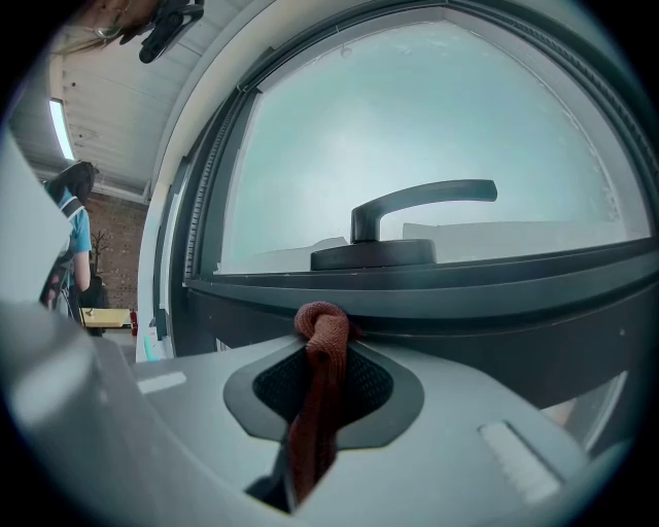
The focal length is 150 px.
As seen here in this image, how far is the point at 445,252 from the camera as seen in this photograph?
13.3 cm

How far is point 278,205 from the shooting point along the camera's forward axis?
26.4cm

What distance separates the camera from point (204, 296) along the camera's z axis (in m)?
0.225

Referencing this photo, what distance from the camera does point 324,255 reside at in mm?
149

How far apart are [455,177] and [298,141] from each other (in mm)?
281

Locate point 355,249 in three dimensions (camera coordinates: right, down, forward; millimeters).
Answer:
(23, -6, 135)

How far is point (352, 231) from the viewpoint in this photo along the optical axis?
147 millimetres

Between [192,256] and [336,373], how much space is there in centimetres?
41.2

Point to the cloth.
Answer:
[316, 401]

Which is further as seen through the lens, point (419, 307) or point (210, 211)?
point (210, 211)

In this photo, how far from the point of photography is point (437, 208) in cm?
14.3

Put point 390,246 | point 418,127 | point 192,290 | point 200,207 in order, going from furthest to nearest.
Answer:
1. point 200,207
2. point 192,290
3. point 418,127
4. point 390,246

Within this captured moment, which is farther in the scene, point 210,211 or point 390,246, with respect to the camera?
point 210,211

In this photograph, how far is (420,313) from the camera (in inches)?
3.06

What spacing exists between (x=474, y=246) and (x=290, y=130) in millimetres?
394

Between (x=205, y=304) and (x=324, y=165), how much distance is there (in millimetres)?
311

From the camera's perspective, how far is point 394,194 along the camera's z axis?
0.124 m

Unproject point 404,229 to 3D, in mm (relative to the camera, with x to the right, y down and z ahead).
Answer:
(79, -30, 153)
